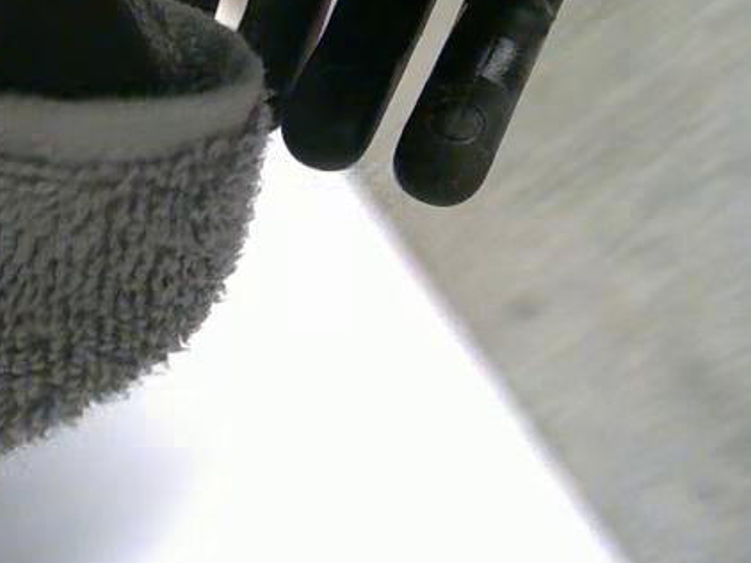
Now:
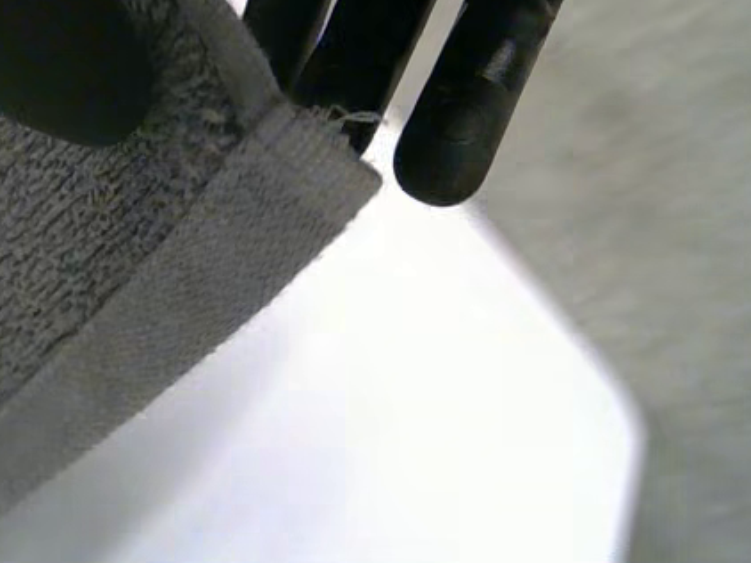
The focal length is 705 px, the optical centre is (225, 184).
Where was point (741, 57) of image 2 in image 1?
out of view
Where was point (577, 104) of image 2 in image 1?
[716, 433]
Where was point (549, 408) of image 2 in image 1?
out of view
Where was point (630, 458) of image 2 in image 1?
out of view
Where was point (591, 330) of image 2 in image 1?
out of view
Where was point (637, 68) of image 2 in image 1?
out of view
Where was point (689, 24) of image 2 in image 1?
out of view
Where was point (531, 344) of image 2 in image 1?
out of view
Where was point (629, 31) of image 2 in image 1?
out of view
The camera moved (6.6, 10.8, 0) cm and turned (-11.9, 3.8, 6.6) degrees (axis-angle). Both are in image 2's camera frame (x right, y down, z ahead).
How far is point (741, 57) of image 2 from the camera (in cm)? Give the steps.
Match in image 1: out of view, so can't triangulate
Depth by eye ≈ 55.4 cm
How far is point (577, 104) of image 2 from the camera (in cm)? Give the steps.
Match in image 1: (716, 433)
Lens distortion: too large to triangulate
Depth by eye ≈ 63.4 cm
